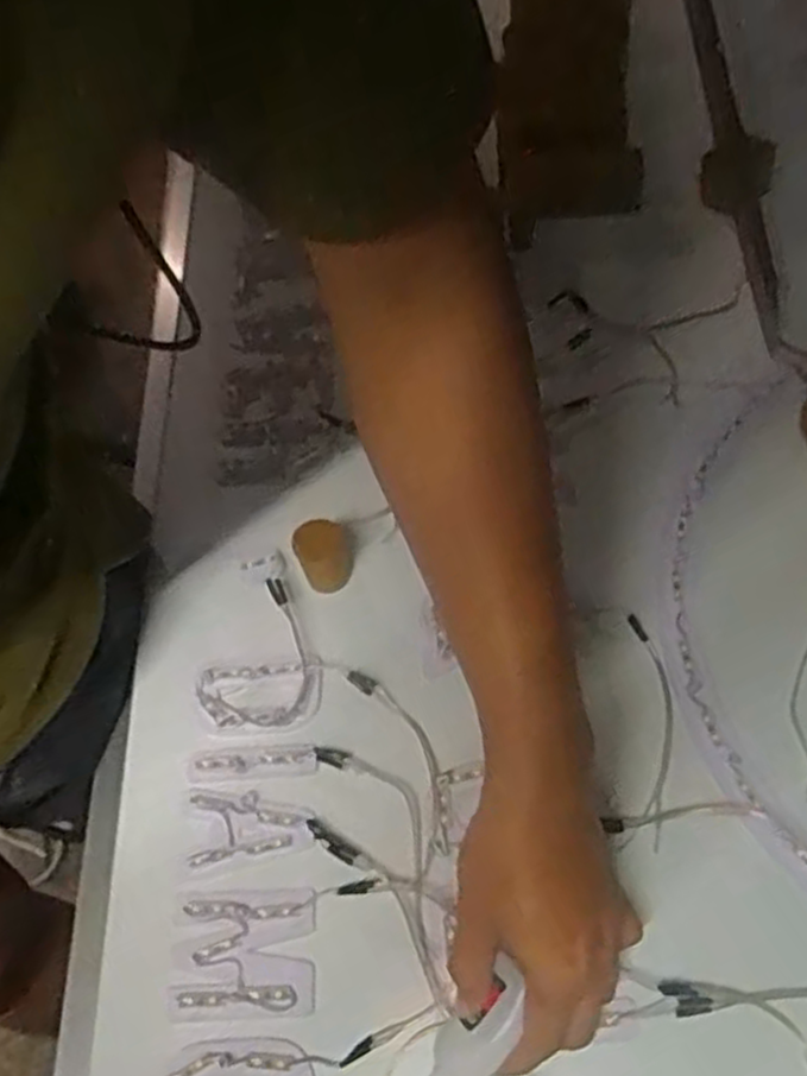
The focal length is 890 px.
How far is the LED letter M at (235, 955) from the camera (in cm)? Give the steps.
Opposite edges: (172, 967), (315, 967)
Real size ≈ 8.1 cm
Apparent size = 315 − 172 = 143 px
Distance = focal length × real size ÷ apparent size = 890 × 8.1 ÷ 143 = 50.4 cm
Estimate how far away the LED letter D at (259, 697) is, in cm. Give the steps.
Opposite edges: (196, 698), (322, 692)
Real size ≈ 8.1 cm
Apparent size = √((322 − 196)² + (698 − 692)²) = 126 px
Distance = focal length × real size ÷ apparent size = 890 × 8.1 ÷ 126 = 57.2 cm
